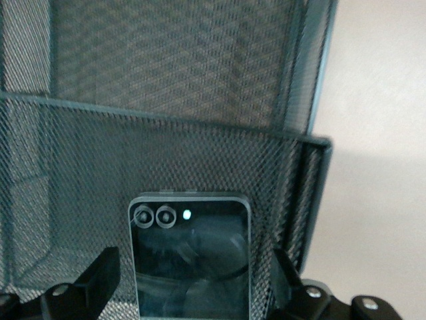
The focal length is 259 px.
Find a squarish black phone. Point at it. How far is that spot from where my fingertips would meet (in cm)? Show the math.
Where the fingertips would meet: pixel (197, 254), depth ≈ 16.4 cm
Squarish black phone: pixel (190, 256), depth ≈ 15.5 cm
Forward = object depth - fingertip depth = 15.5 - 16.4 = -0.9 cm
Right of the fingertips ≈ -0.4 cm
Down from the fingertips ≈ -0.2 cm
Straight-line distance = √(forward² + right² + down²) = √((-0.9)² + (-0.4)² + (-0.2)²) = 1.0 cm
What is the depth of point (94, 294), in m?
0.12
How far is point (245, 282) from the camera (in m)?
0.16
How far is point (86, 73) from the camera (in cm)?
27.0
